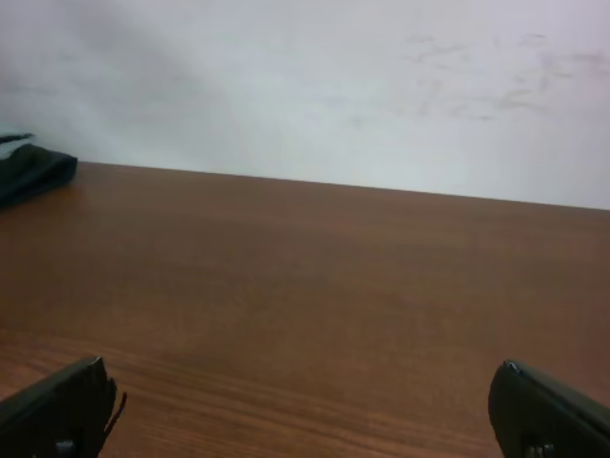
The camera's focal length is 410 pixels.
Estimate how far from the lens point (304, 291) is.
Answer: 40.1 centimeters.
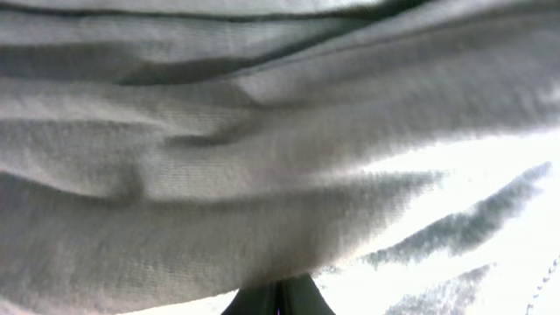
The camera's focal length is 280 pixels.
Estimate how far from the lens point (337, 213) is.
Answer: 8.9 centimeters.
